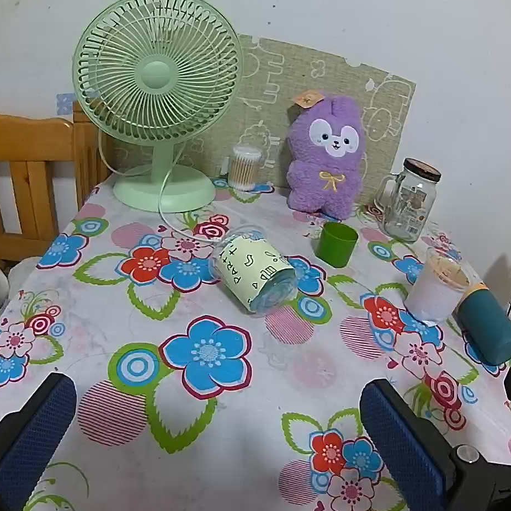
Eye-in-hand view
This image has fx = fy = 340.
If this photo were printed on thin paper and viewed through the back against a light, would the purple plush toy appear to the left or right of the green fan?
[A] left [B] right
[A] left
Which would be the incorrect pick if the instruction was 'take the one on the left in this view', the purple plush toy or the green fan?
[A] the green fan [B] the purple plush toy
[B] the purple plush toy
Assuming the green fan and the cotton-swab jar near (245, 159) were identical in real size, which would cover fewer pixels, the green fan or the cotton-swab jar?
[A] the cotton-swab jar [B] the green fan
[A] the cotton-swab jar
